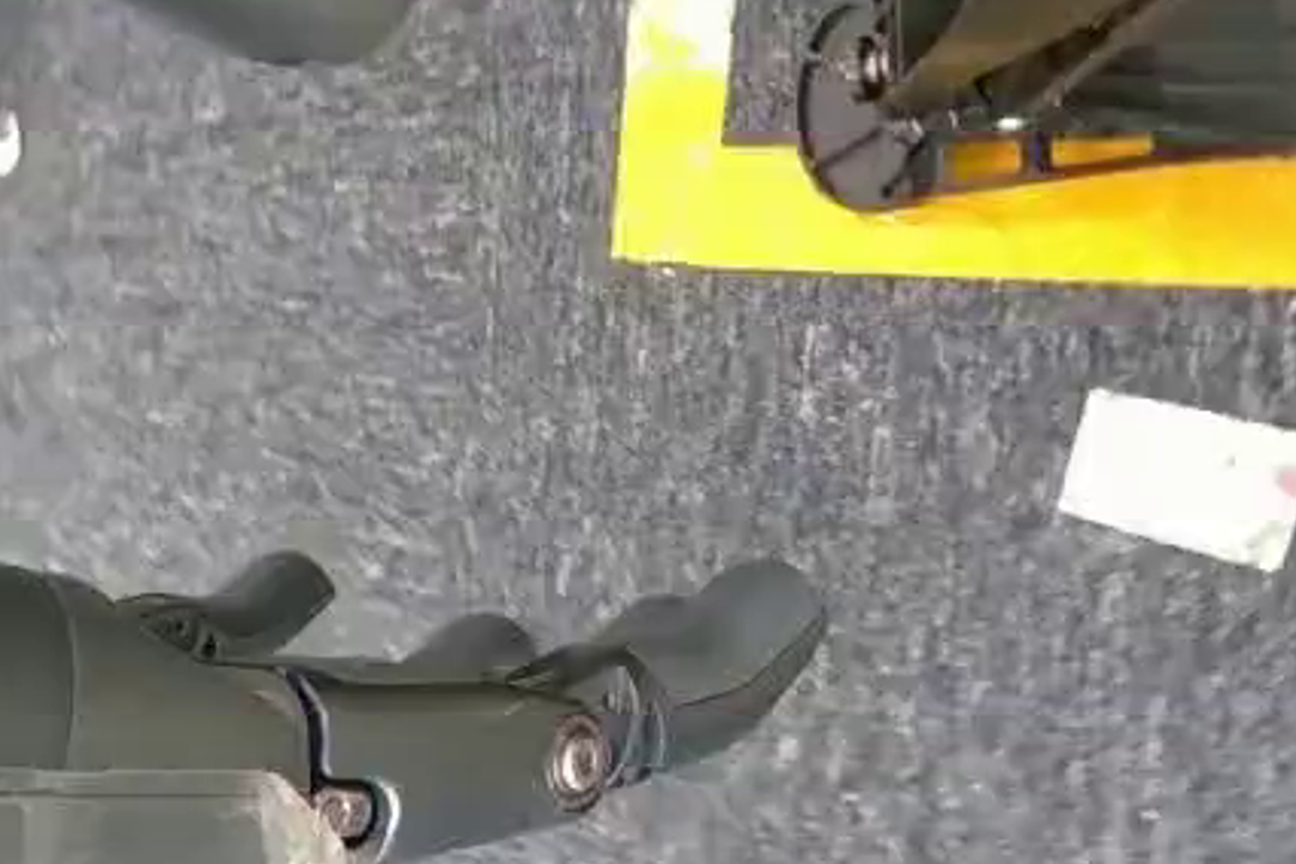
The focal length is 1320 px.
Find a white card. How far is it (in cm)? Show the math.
Pixel: (1188, 479)
Edge pixels: (1170, 545), (1205, 412)
Span in pixels = √((1205 − 1170)² + (545 − 412)²) = 138 px
Real span ≈ 5.5 cm
Depth = focal length × real span / span in pixels = 1320 × 5.5 / 138 = 52.6 cm
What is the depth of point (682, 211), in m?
0.66
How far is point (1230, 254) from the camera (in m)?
0.51
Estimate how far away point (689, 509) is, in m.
0.66
